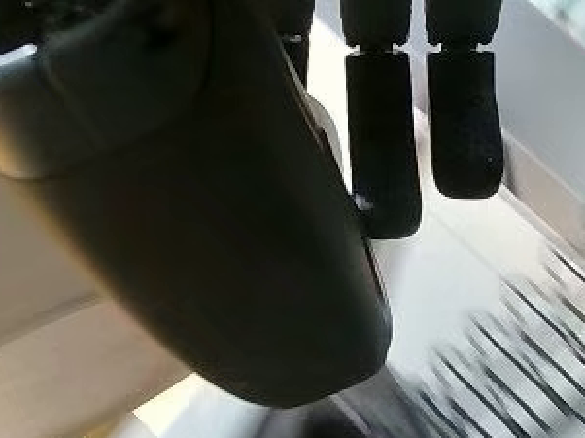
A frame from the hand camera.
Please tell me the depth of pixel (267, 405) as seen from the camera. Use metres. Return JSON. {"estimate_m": 0.089}
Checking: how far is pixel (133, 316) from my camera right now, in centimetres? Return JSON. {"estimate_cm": 7.3}
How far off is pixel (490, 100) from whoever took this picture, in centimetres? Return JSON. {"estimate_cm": 13.2}
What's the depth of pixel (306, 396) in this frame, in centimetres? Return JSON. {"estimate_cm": 8.7}
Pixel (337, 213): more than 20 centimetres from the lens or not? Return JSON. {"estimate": false}
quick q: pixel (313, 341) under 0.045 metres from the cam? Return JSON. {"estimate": false}
